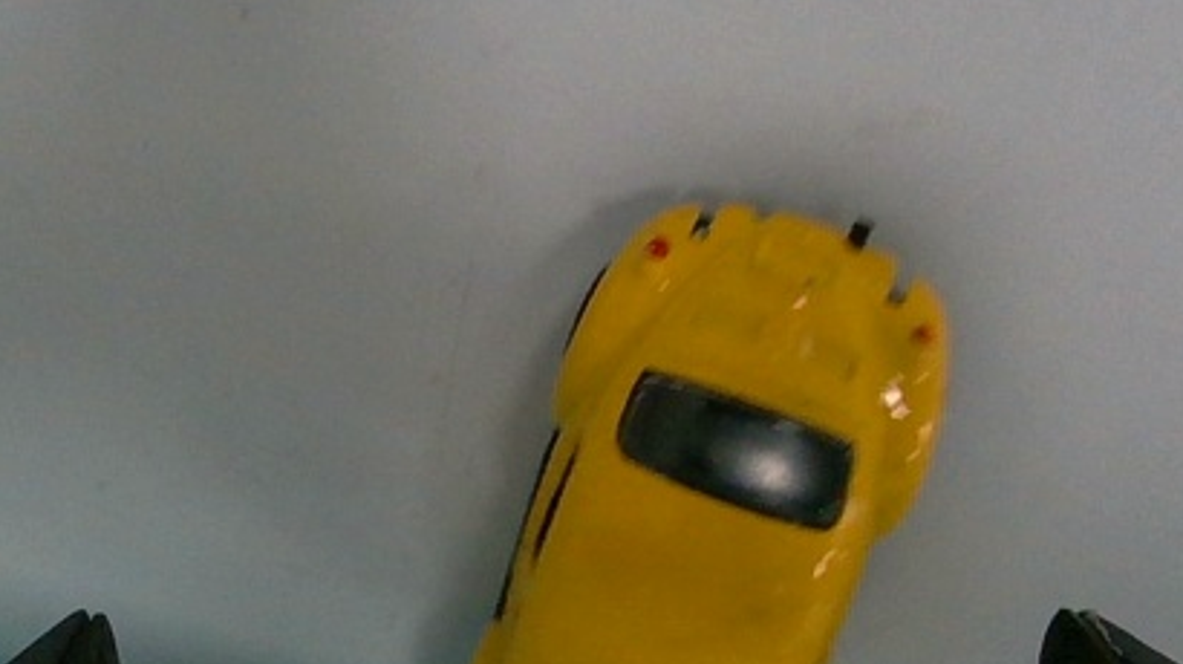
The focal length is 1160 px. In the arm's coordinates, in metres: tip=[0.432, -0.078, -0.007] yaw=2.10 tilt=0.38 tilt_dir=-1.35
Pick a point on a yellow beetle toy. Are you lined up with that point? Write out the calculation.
Yellow beetle toy: pixel (705, 567)
Where the gripper would land: (629, 480)
Gap right in the picture ≈ 0.010 m
Gap up in the picture ≈ -0.007 m
Picture right, in the arm's axes = (cos(yaw), sin(yaw)) = (cos(2.10), sin(2.10)) = (-0.505, 0.863)
Picture up, in the arm's axes = (-sin(yaw), cos(yaw)) = (-0.863, -0.505)
Move = gap right * picture right + gap up * picture up = 0.010 * (-0.505, 0.863) + (-0.007) * (-0.863, -0.505) = (0.001, 0.012) m
New position = tip + move = (0.432, -0.078) + (0.001, 0.012) = (0.433, -0.066) m
Distance to move = sqrt(0.001^2 + 0.012^2) = 0.012 m
Lined up (within 0.02 m)? 0.012 < 0.02, so yes
